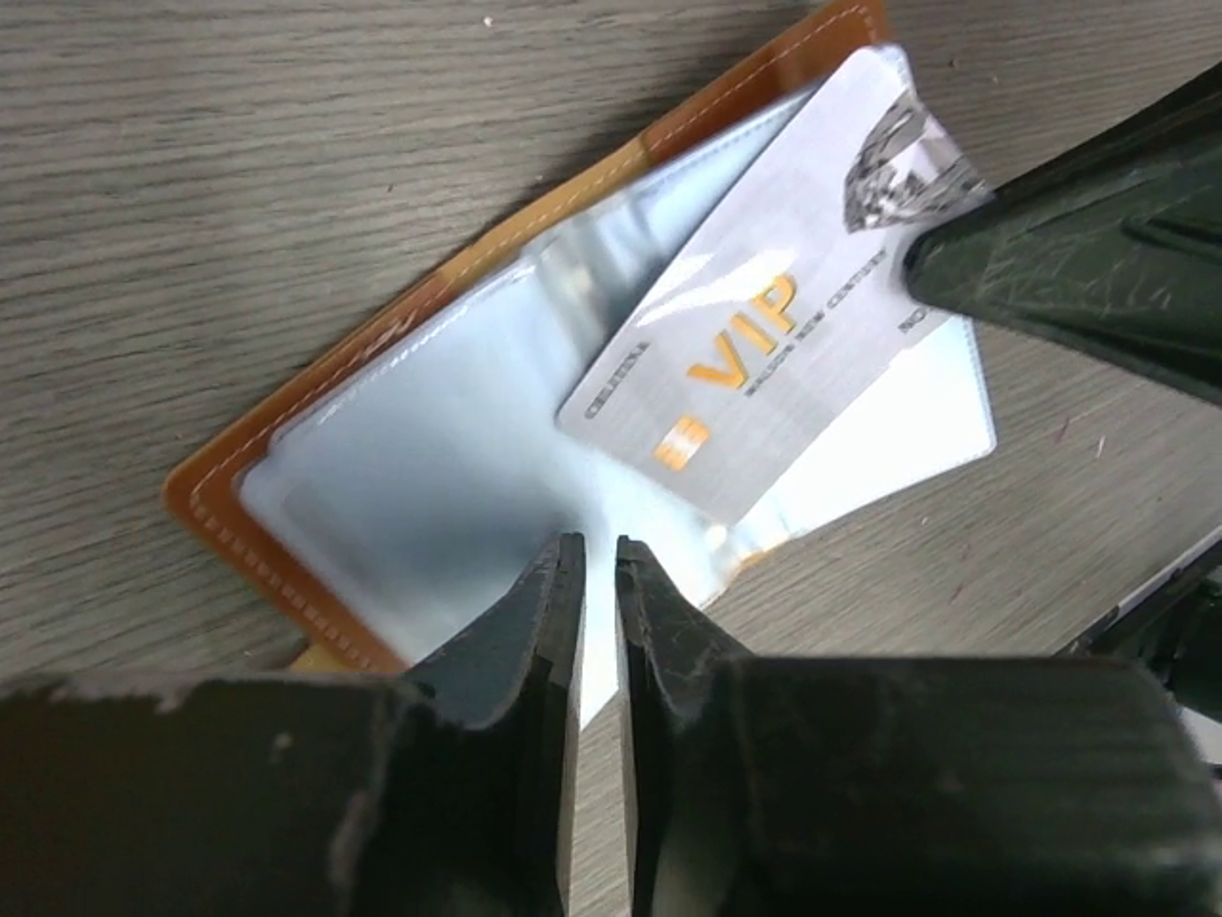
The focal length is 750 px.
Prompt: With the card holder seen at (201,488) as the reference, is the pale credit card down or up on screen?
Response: Up.

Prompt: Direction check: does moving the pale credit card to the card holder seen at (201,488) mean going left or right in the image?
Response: Left.

